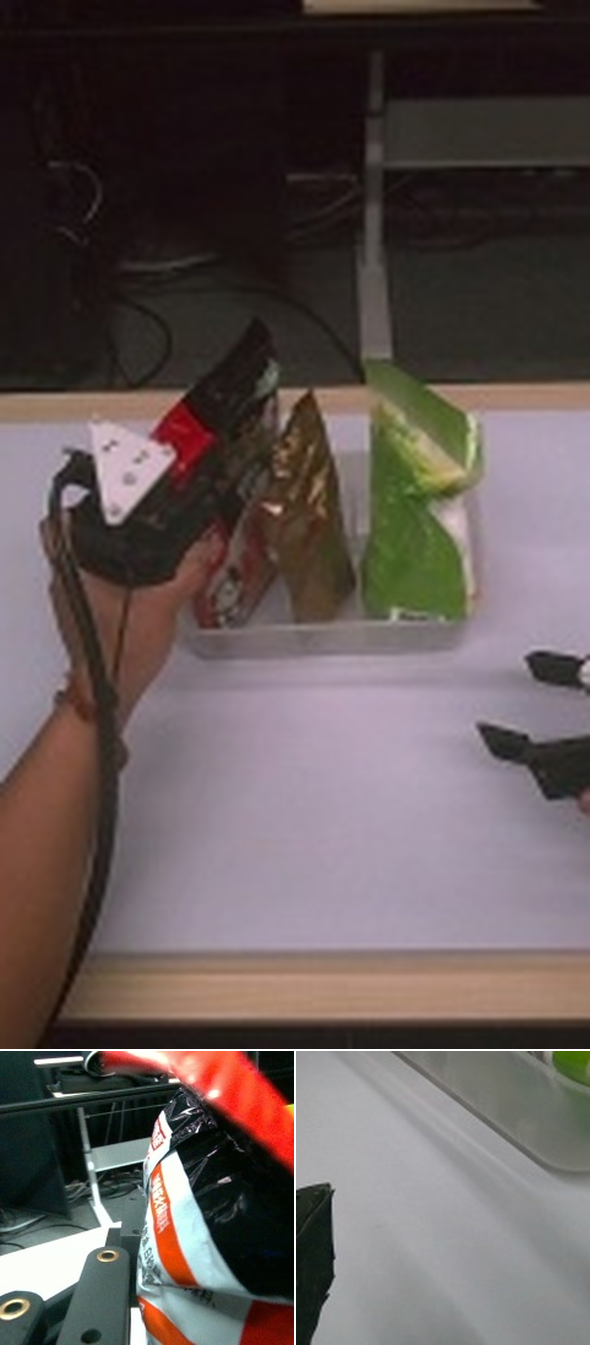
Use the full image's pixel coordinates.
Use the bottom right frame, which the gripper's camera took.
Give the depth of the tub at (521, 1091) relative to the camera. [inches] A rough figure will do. Roughly 7 in
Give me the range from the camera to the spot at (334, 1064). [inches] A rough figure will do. Roughly 9 in
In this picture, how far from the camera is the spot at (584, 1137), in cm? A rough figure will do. Roughly 17 cm
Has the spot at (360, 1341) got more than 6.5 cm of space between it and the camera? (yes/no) Yes
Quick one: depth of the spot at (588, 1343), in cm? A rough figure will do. Roughly 14 cm
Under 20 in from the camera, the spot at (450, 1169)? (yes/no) Yes
